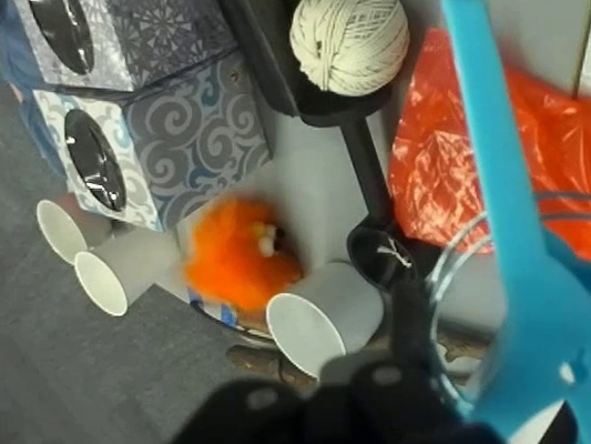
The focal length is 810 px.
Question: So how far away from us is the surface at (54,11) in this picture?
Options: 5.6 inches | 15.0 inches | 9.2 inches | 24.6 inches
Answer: 24.6 inches

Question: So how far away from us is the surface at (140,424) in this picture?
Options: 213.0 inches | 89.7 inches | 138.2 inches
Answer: 138.2 inches

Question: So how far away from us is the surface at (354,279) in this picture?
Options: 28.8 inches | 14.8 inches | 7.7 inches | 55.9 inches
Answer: 28.8 inches

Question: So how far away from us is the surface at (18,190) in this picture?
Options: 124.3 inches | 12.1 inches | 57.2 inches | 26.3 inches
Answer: 124.3 inches

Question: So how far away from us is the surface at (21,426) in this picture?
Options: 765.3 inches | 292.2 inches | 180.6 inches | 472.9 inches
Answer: 180.6 inches

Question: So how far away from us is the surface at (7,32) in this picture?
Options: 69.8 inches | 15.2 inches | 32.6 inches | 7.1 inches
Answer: 32.6 inches

